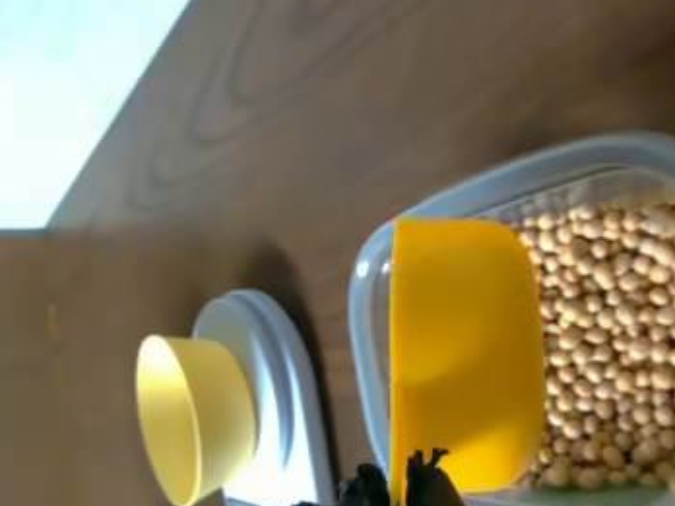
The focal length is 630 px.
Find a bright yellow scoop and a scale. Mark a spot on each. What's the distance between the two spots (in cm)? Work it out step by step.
Bright yellow scoop: at (466, 318), depth ≈ 11.6 cm
Scale: at (284, 477), depth ≈ 43.3 cm
Difference across the image ≈ 14.5 cm
Depth difference = 43.3 − 11.6 = 31.7 cm
Straight-line distance = √(difference across the image² + depth difference²) = √(14.5² + 31.7²) = 34.9 cm
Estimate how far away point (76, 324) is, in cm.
99.8
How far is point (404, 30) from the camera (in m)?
0.329
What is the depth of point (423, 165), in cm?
32.7
